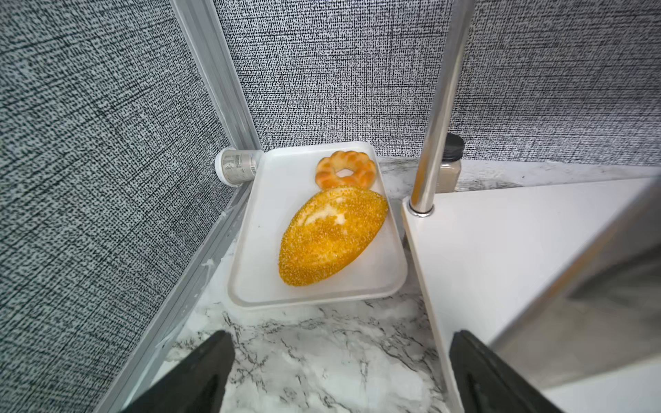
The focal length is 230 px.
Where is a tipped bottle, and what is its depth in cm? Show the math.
Pixel: (235, 167)
Opposite edges: (214, 166), (256, 169)
Apparent size = sqrt((256 - 214)^2 + (169 - 166)^2) = 42 px
Physical size: about 7.5 cm
Distance from the camera = focal length * physical size / apparent size = 230 * 7.5 / 42 = 41.1 cm
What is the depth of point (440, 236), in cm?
23.3
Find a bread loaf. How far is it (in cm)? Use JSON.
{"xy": [332, 235], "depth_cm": 26.4}
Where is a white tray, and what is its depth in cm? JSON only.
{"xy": [250, 232], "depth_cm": 33.4}
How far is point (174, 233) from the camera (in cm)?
35.2
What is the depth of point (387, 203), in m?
0.341
